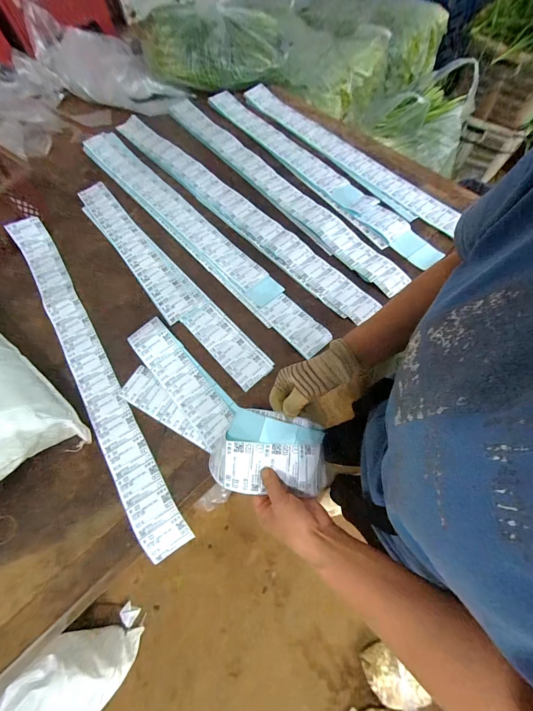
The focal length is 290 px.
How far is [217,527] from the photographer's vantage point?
113.2cm

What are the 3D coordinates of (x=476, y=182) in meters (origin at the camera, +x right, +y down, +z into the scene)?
(1.151, -0.948, 1.600)

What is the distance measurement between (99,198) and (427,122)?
1220 mm

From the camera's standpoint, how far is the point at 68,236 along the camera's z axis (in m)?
0.698

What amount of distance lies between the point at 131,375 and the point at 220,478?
29.4cm

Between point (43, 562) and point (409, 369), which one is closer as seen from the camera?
point (409, 369)

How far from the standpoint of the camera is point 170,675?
0.976 meters

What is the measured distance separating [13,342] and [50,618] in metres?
0.472

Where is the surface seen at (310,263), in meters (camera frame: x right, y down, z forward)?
(0.101, -0.209, 0.666)

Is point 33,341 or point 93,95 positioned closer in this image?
point 33,341

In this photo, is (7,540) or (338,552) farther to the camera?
(7,540)

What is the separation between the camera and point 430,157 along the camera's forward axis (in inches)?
46.79

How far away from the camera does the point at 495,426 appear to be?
0.581ft

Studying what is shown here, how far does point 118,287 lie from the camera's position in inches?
25.91

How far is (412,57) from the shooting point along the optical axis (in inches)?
43.85

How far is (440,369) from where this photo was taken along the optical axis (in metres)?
0.227

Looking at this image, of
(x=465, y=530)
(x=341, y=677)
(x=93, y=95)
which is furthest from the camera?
(x=341, y=677)

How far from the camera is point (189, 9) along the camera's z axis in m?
0.764

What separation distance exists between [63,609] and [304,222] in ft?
2.765

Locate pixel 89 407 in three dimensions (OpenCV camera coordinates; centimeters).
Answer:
(-33.5, 9.8, 55.4)

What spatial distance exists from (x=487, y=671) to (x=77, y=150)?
128.9cm

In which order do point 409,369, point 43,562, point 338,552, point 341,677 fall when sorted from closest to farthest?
point 409,369, point 338,552, point 43,562, point 341,677

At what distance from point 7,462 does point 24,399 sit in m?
0.096
